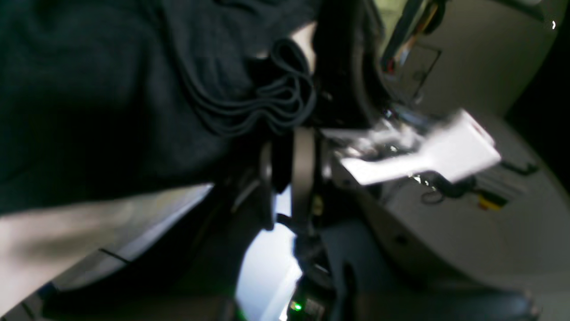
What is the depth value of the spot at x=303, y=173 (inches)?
3.8 in
